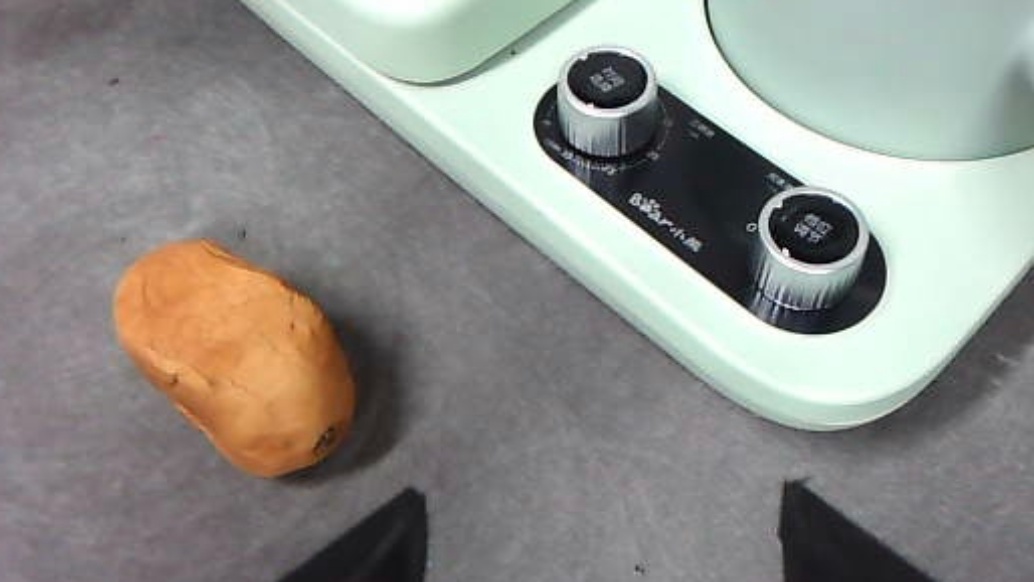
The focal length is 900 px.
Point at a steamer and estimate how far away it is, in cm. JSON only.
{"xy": [906, 1], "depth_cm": 25.5}
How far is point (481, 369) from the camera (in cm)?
32.4
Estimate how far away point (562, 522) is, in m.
0.295
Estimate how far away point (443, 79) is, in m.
0.319
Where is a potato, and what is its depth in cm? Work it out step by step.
Pixel: (236, 353)
Endpoints: (147, 254), (334, 446)
Apparent span = √((334 − 147)² + (446 − 254)²) = 268 px
Real span ≈ 8.9 cm
Depth = focal length × real span / apparent span = 900 × 8.9 / 268 = 29.9 cm
